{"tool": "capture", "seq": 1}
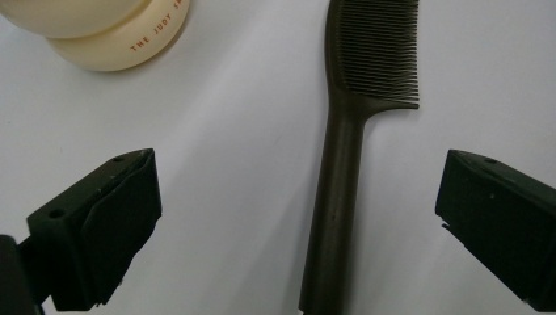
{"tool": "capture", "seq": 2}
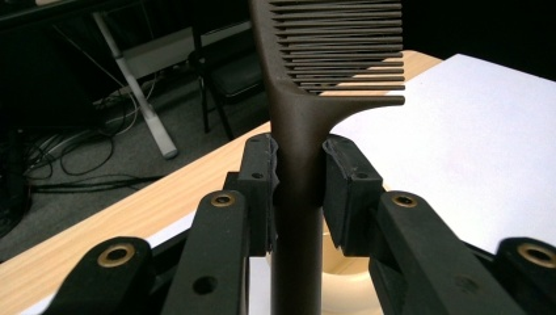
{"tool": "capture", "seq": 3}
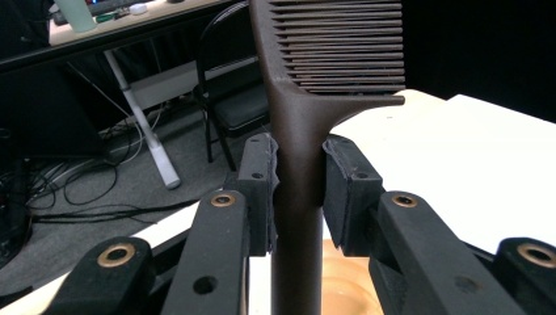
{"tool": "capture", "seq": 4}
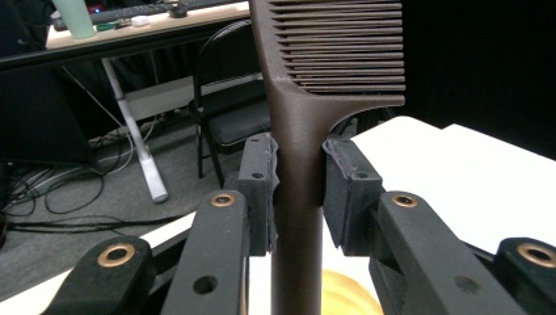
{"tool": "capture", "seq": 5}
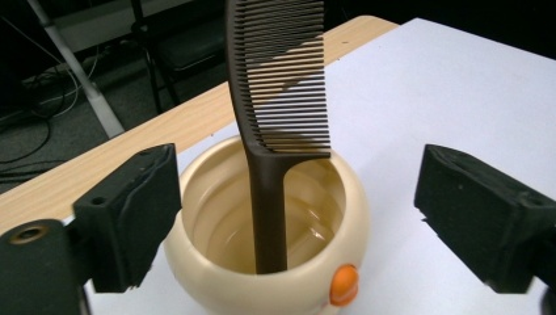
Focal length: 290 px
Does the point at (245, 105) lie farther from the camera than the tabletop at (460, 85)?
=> no
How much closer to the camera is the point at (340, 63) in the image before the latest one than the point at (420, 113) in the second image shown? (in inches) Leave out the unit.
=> 11.7
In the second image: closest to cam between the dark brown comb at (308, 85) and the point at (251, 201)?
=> point at (251, 201)
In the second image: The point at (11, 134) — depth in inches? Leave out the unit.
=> 58.0
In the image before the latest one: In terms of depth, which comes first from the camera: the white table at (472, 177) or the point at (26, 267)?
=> white table at (472, 177)
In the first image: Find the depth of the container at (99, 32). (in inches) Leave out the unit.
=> 6.2
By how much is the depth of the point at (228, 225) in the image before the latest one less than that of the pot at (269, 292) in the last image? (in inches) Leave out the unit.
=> 1.8
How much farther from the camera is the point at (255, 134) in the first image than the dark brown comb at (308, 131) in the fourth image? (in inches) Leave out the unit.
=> 2.5
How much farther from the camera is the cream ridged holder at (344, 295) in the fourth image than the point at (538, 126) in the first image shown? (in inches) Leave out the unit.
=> 2.3
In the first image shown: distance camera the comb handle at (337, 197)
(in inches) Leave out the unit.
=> 5.0
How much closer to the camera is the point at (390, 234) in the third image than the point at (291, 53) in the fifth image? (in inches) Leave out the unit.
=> 1.7
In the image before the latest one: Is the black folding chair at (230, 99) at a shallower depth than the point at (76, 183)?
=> yes
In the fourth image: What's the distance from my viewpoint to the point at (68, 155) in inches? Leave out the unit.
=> 54.7
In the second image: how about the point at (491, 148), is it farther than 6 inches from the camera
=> yes
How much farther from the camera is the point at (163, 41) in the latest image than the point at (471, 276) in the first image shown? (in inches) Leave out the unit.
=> 31.8
